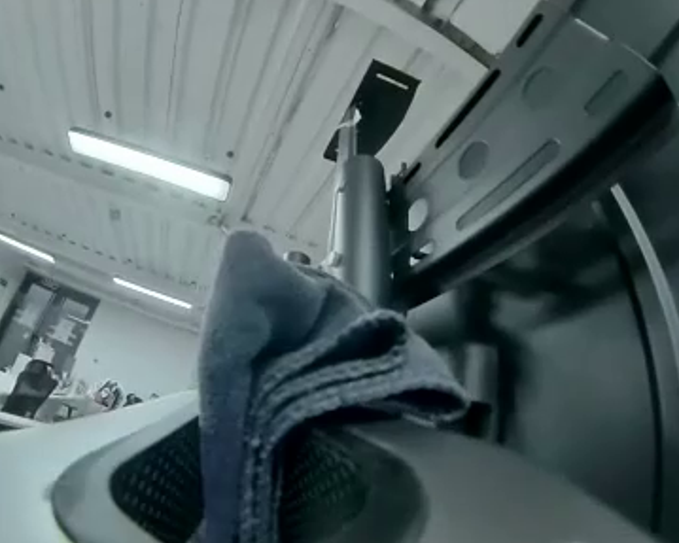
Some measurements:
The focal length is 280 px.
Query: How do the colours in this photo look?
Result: Muted, with a cool blue-green tint.
Query: What's the z-distance of the spot at (10,203) from the camera? No need to be exact.
Result: About 214 cm.
Query: How much depth separates the point at (362,220) from the spot at (129,332)? No need to be exact.
Result: Looks like 402 cm.
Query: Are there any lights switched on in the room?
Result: Yes, several long ceiling lights are on.
Query: The cloth at (284,362) is how far from the camera? No need to be exact.
Result: Close to 8 cm.
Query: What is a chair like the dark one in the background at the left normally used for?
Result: It is used for sitting on, such as when working at a desk.
Query: Depth estimate for the spot at (212,381), please. No need to be exact.
Result: Its depth is about 7 cm.
